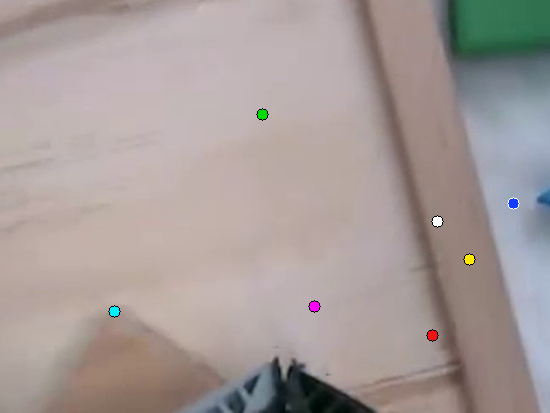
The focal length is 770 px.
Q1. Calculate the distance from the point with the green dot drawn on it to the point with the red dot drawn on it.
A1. about 4.4 centimeters

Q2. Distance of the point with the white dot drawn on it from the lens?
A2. about 11.4 centimeters

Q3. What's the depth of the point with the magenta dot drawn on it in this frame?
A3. about 12.3 centimeters

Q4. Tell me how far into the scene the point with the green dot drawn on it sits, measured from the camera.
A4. about 12.0 centimeters

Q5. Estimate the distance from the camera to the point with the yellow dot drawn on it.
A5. about 11.4 centimeters

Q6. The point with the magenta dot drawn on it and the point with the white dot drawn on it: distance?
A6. about 2.4 centimeters

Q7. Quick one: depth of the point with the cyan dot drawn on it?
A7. about 12.5 centimeters

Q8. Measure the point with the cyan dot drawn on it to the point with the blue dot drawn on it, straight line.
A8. about 6.6 centimeters

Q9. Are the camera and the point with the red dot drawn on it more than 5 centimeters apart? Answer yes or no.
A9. yes

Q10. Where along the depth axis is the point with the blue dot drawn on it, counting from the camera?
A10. about 12.0 centimeters

